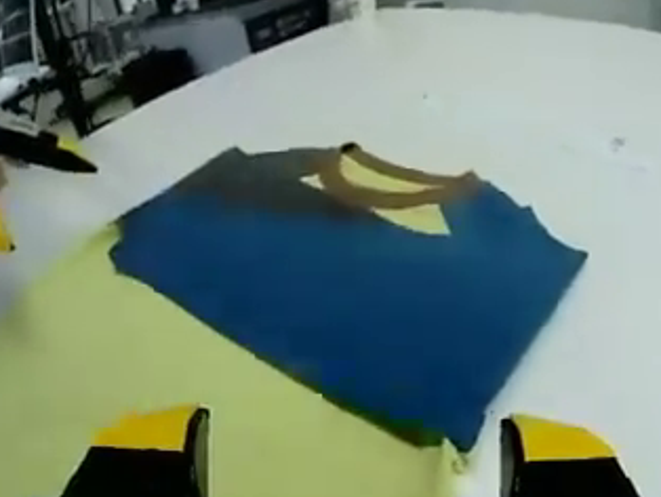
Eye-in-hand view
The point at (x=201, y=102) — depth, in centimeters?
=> approx. 64.6 cm
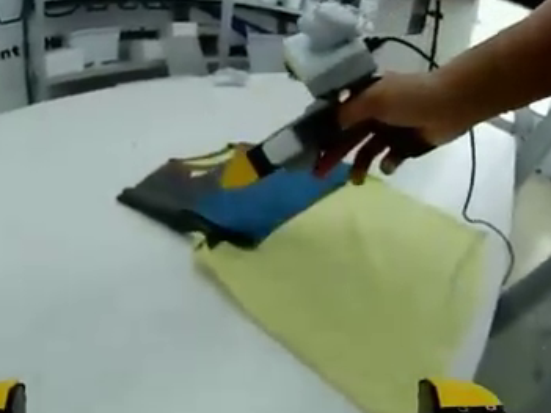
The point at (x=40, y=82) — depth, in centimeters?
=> approx. 156.8 cm
